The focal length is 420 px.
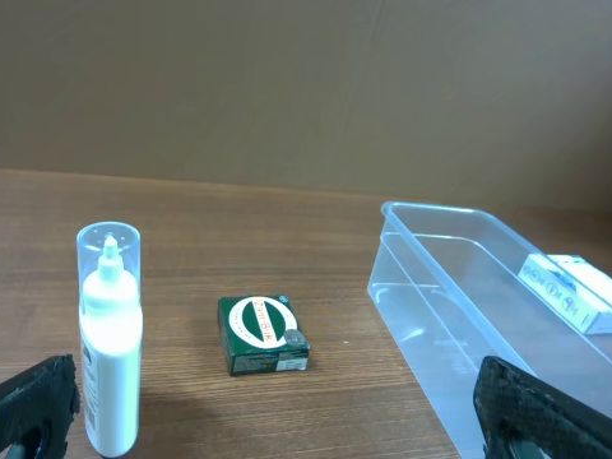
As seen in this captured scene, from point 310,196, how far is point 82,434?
44.8 centimetres

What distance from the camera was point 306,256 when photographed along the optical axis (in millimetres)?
482

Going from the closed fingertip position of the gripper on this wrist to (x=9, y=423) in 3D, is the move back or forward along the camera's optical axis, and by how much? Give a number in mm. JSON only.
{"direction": "back", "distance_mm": 25}

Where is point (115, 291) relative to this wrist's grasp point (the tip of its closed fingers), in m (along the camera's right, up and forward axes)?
(-0.086, 0.004, 0.100)

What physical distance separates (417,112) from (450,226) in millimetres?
259

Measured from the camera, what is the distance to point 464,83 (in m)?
0.626

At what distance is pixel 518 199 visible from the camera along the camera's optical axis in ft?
2.528

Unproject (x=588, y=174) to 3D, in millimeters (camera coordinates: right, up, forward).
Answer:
(513, 101, 780)

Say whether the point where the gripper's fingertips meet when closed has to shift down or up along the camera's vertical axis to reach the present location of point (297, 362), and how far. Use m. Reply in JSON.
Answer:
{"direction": "down", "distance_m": 0.071}

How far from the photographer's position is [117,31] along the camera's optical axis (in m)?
0.479

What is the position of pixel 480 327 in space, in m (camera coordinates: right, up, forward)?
(0.108, -0.061, 0.264)

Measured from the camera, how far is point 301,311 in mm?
394

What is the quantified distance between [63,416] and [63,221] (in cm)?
42.4

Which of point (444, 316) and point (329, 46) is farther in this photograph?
point (329, 46)

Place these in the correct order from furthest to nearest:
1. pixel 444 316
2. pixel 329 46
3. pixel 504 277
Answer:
1. pixel 329 46
2. pixel 504 277
3. pixel 444 316

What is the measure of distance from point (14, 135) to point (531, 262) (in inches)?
24.17

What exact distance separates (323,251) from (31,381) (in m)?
0.428

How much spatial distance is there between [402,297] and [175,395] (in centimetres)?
21.0

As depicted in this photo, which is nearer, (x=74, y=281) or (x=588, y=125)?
(x=74, y=281)

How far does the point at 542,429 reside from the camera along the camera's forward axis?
2.95 inches

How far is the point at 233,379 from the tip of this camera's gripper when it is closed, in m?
0.232

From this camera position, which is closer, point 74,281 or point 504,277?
point 74,281

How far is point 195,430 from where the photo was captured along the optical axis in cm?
26.5

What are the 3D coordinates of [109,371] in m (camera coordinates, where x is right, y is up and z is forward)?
(-0.099, -0.072, 0.201)

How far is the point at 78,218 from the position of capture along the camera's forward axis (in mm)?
458

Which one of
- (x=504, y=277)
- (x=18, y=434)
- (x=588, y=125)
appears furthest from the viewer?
(x=588, y=125)

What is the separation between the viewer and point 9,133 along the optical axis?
504 millimetres
